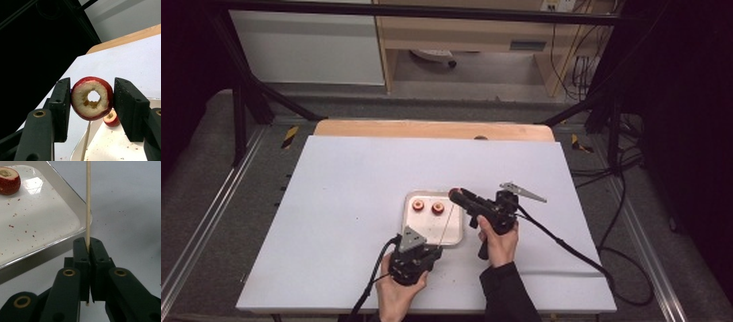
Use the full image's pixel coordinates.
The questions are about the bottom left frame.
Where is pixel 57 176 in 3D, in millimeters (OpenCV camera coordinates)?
(-30, -84, 186)

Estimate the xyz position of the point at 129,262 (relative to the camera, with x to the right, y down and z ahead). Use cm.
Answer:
(5.3, 2.3, 16.4)

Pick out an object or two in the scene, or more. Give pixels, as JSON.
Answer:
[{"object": "thin wooden skewer", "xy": [88, 201]}]

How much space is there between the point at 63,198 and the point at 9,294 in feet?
0.415

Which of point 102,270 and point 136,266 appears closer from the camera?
point 102,270

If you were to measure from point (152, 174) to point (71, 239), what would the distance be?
0.271 m

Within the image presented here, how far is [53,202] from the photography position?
0.177 metres

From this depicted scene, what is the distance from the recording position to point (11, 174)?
0.155 metres

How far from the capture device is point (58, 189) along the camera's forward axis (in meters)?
0.188

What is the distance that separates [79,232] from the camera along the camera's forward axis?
0.143 m

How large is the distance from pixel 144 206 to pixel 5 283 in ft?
0.735

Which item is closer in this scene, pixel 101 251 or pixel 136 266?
pixel 101 251

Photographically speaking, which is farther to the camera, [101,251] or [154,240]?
[154,240]

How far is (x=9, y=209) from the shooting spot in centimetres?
14.9

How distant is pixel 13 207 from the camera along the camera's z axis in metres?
0.153

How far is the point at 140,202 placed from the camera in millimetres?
241

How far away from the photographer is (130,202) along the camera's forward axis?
23.3 centimetres

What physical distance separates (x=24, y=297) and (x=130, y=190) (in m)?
0.251
